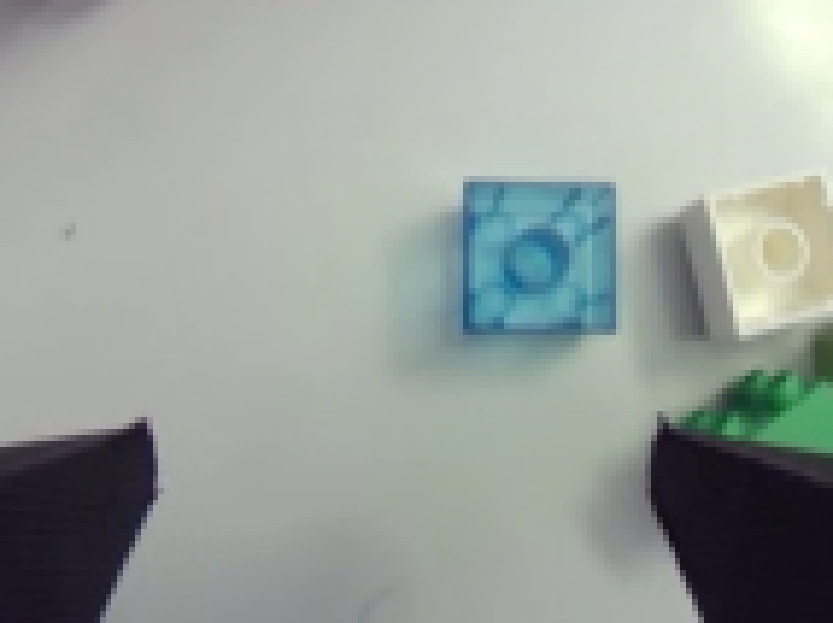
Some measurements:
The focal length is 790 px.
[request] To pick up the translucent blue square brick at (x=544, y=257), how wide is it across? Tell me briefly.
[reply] 3.1cm wide.
